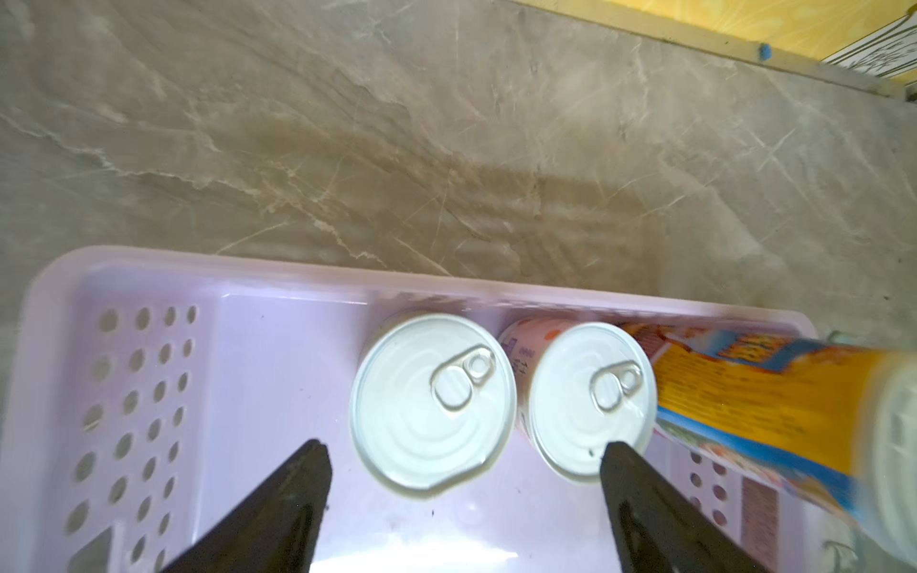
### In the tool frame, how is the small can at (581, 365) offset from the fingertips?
6.1 centimetres to the right; 2.2 centimetres down; 6.4 centimetres forward

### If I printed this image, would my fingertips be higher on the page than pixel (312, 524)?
yes

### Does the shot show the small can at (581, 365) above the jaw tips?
yes

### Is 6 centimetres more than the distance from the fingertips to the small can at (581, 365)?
no

